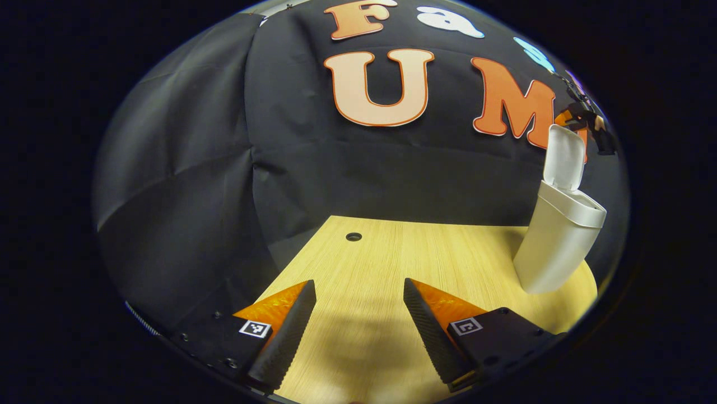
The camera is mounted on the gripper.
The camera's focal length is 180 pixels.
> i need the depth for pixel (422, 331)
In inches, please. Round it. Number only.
3
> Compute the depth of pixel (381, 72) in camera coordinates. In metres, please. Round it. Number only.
0.41
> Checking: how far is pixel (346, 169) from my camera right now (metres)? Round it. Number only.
0.62
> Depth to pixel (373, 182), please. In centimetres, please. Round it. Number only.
62
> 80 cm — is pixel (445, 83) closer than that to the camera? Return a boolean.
true
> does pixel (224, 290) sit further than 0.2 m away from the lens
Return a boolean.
true
